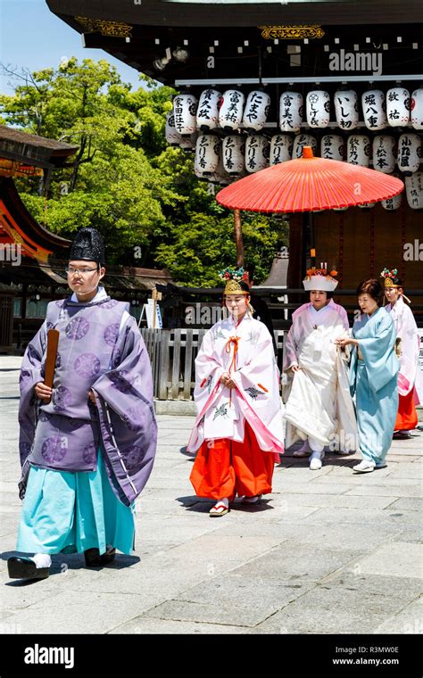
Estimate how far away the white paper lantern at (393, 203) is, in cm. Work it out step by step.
Edges: (381, 205), (402, 198)
Real size ≈ 35.7 cm
Apparent size = √((402 − 381)² + (205 − 198)²) = 22 px
Focal length ≈ 930 px
Depth = focal length × real size ÷ apparent size = 930 × 35.7 ÷ 22 = 1509.1 cm
